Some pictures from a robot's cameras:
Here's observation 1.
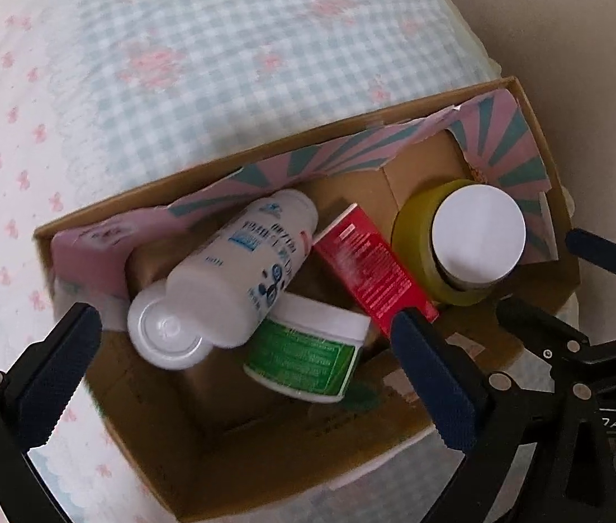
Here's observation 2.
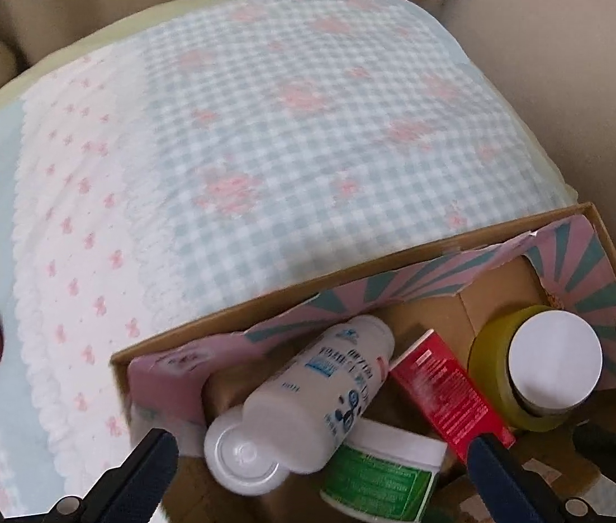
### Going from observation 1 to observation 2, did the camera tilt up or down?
up

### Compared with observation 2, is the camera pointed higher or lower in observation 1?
lower

